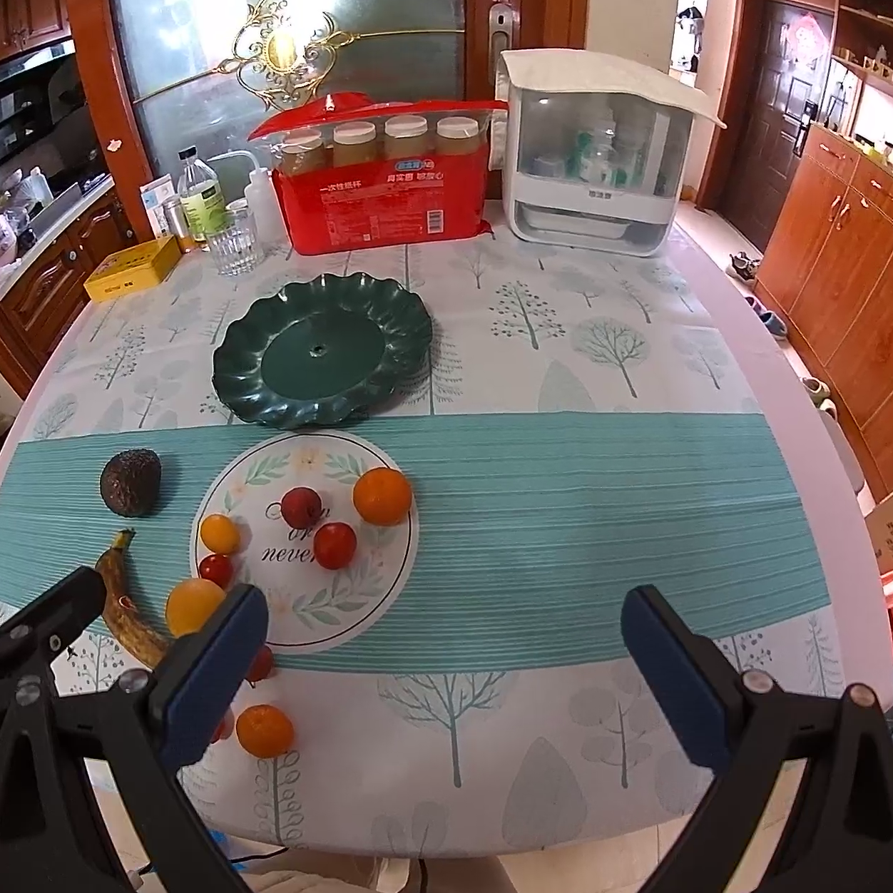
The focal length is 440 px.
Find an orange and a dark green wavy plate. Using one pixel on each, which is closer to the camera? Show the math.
Orange: at (381, 494), depth ≈ 32.5 cm
Dark green wavy plate: at (326, 349), depth ≈ 45.2 cm
Compare the depths: 32.5 < 45.2
Answer: orange
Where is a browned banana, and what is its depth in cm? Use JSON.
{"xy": [135, 636], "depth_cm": 26.0}
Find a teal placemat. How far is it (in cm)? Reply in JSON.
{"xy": [548, 513], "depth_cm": 35.1}
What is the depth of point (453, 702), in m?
0.27
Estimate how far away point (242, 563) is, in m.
0.33
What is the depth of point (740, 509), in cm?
34.4
